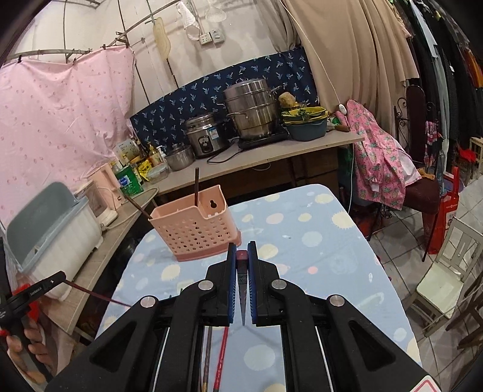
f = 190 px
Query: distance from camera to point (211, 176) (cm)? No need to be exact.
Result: Approximately 85 centimeters.
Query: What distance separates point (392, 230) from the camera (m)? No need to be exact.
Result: Approximately 1.06 meters.
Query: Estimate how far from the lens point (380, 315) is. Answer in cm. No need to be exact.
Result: Estimated at 19 centimeters.
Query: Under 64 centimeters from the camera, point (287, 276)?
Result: yes
